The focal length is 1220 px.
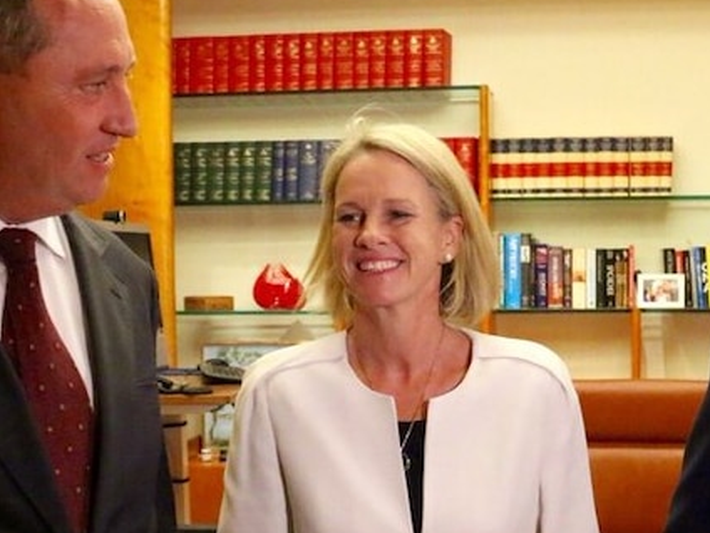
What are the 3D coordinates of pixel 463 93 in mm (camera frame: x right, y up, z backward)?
(469, 748, -5347)

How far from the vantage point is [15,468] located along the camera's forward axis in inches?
48.6

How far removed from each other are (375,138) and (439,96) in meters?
3.59

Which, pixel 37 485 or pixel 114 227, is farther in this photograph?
pixel 114 227

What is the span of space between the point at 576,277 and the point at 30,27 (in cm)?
409

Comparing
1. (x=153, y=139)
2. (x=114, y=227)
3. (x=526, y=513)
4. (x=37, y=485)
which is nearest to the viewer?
(x=37, y=485)

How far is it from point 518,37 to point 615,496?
2.86 m

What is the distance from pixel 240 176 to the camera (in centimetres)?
534

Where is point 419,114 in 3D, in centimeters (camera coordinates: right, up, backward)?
(28, 66, -540)

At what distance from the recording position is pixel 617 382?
321cm

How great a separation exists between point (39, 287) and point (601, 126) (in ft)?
14.3

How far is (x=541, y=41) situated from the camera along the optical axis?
5.46m

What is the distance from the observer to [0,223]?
53.1 inches

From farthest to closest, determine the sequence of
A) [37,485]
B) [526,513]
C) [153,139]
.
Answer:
[153,139] → [526,513] → [37,485]

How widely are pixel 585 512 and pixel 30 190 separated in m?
0.94

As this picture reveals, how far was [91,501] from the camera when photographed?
1336 mm

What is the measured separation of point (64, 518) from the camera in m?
1.27

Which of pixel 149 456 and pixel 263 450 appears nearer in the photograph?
pixel 149 456

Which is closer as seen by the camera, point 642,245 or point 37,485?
point 37,485

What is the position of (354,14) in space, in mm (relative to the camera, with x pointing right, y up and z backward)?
(-2, 1114, -5521)

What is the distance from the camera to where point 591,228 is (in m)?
5.37

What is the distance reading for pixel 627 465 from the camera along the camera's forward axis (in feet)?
10.2

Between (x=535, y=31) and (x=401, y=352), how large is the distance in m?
3.90
